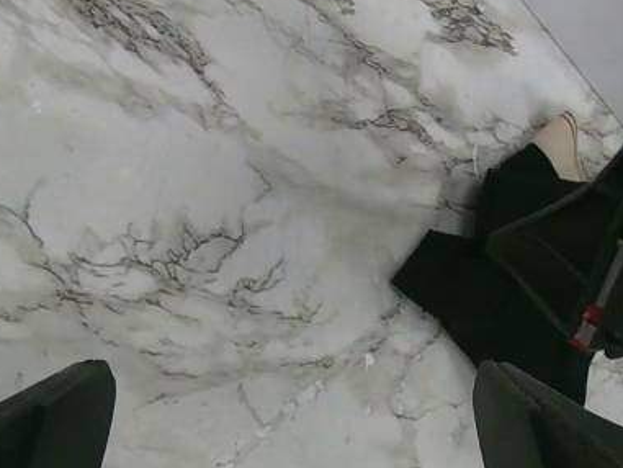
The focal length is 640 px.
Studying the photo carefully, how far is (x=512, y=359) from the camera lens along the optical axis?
38.6cm

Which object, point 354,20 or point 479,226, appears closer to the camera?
point 354,20

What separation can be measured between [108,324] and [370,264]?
0.140 metres

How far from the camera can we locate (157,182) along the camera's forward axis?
28.3 cm

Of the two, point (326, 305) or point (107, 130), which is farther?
point (326, 305)

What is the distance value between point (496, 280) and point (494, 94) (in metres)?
0.114

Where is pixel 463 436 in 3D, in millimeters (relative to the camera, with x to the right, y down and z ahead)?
(93, 124, 382)

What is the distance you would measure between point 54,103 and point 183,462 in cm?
16.4

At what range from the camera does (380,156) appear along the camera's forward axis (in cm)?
34.7

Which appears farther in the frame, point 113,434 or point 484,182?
point 484,182

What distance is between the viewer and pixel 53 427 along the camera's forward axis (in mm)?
112

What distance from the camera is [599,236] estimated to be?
26.7 centimetres

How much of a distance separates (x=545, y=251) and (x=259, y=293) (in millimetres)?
135

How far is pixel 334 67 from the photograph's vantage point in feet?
1.091

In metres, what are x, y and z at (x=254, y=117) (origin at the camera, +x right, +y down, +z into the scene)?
(-0.027, -0.054, 0.309)

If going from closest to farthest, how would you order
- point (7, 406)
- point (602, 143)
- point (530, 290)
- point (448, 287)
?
point (7, 406) < point (530, 290) < point (448, 287) < point (602, 143)

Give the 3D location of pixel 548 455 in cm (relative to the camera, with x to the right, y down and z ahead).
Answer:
(3.8, 3.5, 9.9)

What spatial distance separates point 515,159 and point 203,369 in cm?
22.8

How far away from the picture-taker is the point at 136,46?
279 millimetres

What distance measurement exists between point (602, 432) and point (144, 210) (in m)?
0.222

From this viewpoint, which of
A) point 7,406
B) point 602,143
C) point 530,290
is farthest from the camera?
point 602,143

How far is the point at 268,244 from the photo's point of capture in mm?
312

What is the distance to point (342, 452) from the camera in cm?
33.5
